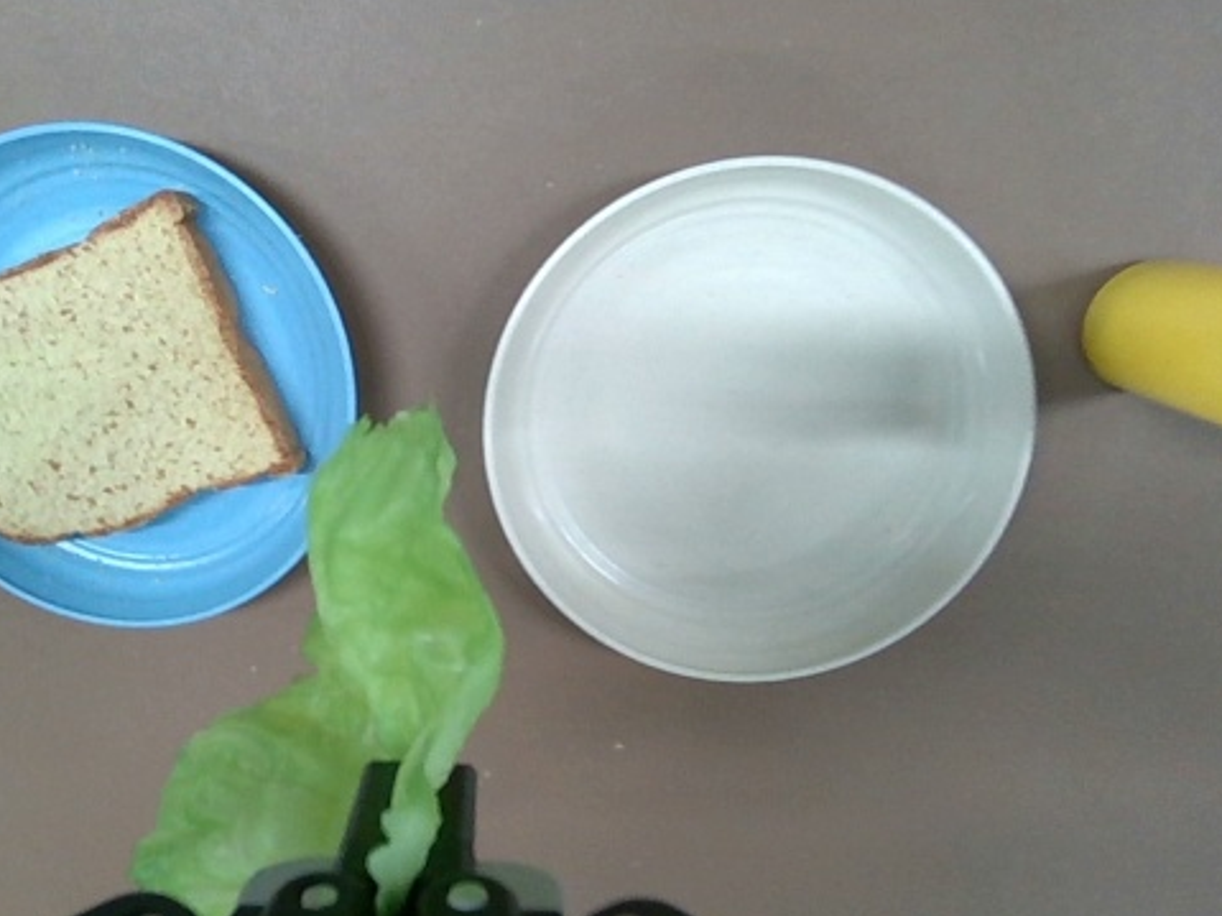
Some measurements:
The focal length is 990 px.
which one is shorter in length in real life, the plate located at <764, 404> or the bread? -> The bread
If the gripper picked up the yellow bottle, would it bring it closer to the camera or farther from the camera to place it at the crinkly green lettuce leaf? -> Closer
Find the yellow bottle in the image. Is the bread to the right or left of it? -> Left
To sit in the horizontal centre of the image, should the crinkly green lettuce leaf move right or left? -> Right
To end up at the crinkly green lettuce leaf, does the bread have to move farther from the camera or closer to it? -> Closer
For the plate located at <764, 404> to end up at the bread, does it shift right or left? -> Left
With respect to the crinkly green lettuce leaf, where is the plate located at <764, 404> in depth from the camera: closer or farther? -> Farther
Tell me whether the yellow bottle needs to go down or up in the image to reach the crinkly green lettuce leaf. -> Down
